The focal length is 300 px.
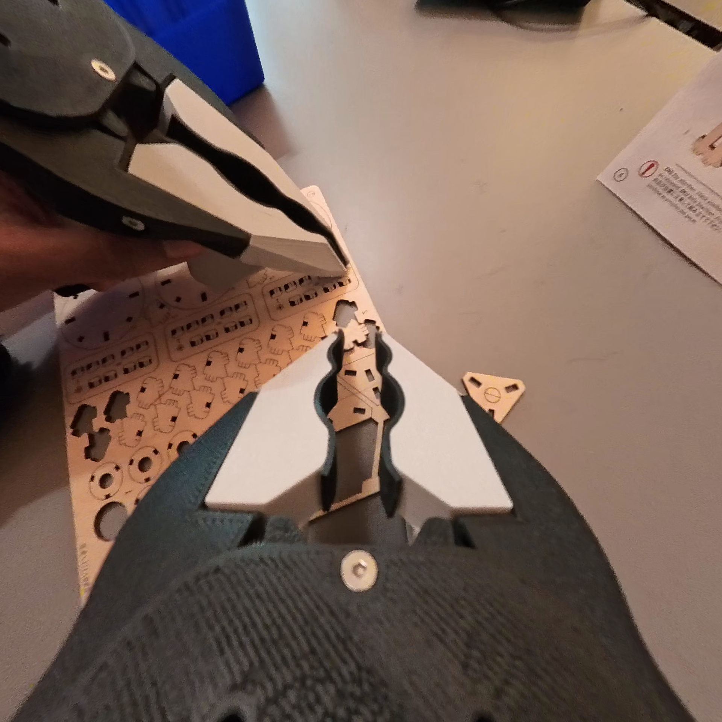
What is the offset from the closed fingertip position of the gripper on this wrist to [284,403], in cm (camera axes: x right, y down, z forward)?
(-2.3, 2.7, -6.3)

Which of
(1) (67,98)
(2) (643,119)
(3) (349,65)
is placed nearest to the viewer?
(1) (67,98)

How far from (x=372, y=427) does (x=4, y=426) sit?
0.209m

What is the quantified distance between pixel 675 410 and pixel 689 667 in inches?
3.93

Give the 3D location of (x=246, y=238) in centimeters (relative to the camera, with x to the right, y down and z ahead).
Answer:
(-4.5, -4.8, 11.8)

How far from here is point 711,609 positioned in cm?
12.0

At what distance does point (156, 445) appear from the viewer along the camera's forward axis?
15.8 centimetres

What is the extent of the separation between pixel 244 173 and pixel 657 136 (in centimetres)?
21.1

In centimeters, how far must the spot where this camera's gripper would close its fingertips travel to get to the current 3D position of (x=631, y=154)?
18.0

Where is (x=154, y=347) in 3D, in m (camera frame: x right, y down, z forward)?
(-0.119, -0.008, 0.175)

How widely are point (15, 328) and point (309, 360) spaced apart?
21.5 centimetres

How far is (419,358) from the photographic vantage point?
162mm

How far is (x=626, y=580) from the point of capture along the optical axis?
0.125 meters

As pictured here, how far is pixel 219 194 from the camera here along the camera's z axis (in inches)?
4.54

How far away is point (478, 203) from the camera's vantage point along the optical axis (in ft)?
0.610

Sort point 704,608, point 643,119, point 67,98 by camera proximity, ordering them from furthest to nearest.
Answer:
point 643,119 → point 704,608 → point 67,98

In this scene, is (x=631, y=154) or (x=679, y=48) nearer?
(x=631, y=154)

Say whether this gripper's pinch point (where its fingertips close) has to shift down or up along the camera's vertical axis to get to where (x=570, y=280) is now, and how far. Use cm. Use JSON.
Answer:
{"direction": "up", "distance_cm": 3.0}

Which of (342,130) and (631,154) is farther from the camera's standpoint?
(342,130)

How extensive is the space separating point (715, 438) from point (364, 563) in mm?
181

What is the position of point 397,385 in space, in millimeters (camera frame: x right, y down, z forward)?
(12, 8, 99)

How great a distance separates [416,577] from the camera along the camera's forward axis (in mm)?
49

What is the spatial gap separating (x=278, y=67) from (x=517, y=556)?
338mm

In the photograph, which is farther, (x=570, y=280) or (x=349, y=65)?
(x=349, y=65)

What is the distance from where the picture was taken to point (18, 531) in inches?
6.06

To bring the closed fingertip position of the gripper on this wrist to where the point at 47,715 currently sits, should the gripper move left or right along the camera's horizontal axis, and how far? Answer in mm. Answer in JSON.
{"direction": "left", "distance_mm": 41}

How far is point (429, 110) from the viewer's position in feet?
0.693
